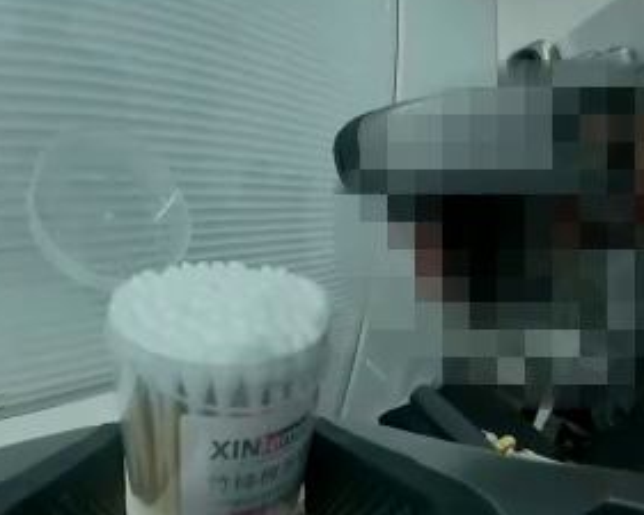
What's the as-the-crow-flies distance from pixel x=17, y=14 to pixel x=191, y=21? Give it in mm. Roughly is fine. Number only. 251
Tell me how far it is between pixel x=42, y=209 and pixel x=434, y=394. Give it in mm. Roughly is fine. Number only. 858
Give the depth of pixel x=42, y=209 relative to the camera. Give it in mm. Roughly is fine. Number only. 338
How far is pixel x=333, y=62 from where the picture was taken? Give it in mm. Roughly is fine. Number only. 691
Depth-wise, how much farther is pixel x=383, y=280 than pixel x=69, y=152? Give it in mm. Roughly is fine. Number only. 693
